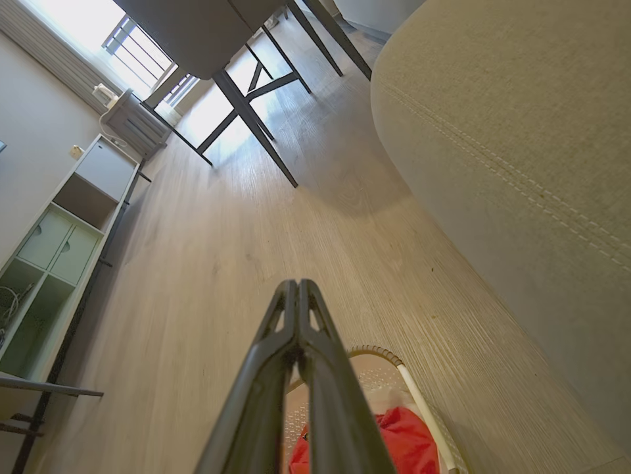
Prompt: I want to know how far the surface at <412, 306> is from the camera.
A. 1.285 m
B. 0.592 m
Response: B

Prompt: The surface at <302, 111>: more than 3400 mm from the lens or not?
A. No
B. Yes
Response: A

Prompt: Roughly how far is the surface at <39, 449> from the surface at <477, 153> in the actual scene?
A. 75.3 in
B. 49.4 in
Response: A

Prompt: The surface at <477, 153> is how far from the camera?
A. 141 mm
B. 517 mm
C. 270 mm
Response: C

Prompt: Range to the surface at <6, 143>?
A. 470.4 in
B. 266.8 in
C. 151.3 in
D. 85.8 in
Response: D

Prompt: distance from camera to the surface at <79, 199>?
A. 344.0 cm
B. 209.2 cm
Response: B

